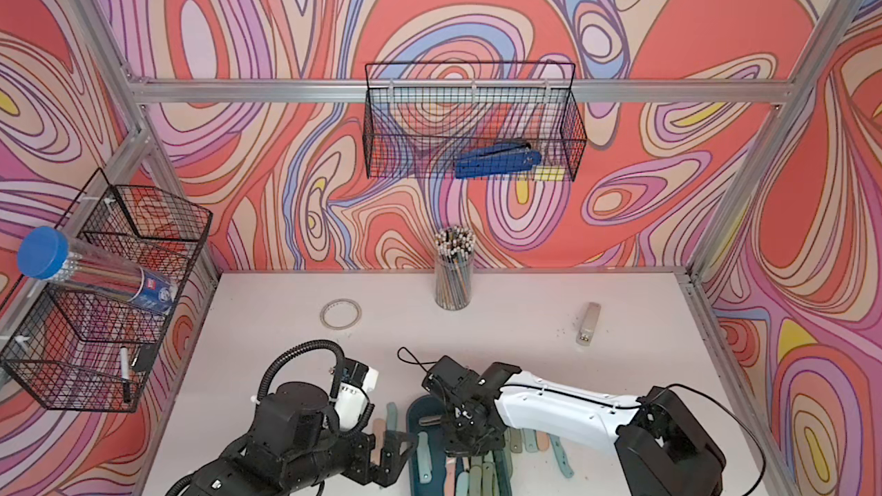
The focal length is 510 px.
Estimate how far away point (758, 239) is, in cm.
104.4
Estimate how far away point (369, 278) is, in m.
1.252
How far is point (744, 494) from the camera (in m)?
0.519
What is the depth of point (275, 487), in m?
0.525
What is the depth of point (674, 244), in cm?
122.6
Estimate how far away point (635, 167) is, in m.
1.065
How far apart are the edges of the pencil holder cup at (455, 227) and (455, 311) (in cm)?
19.7
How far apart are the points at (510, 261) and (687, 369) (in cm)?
46.4
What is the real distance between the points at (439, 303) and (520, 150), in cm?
40.2
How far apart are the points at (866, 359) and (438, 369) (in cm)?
65.8
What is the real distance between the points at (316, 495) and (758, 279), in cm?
96.5
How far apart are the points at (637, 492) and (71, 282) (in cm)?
73.0
